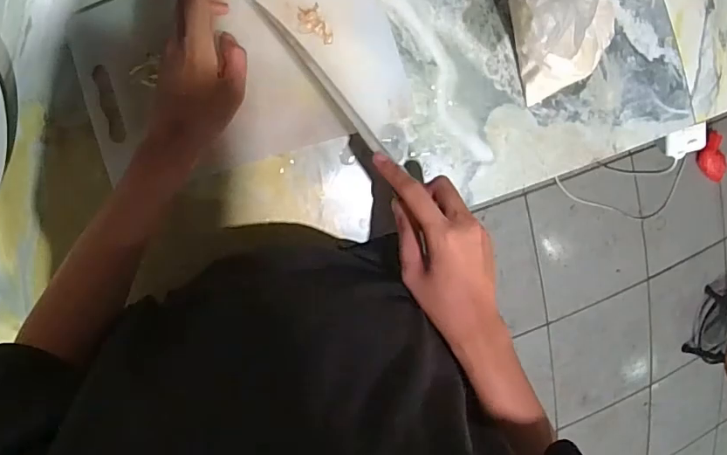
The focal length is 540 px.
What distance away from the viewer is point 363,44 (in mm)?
478

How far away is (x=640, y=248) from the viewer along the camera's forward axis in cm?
159.7

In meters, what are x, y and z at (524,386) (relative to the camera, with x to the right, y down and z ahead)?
(0.141, 0.130, 0.426)

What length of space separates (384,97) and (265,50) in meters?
0.12

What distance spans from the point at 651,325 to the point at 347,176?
1619mm

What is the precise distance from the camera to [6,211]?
0.46 meters

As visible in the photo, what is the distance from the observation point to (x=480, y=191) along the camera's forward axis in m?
0.52

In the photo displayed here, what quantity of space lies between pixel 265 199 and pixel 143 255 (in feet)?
0.43

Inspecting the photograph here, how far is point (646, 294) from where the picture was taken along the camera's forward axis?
1638 millimetres

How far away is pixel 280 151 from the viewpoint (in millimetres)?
491

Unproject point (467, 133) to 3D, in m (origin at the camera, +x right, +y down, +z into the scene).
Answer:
(0.104, -0.089, 0.514)

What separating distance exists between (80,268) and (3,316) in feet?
0.67

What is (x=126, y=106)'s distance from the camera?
1.484ft

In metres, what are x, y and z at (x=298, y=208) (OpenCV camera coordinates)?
(-0.061, -0.018, 0.503)

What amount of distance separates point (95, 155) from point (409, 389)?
357mm

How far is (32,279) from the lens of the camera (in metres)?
0.48

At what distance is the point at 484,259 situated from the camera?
426mm
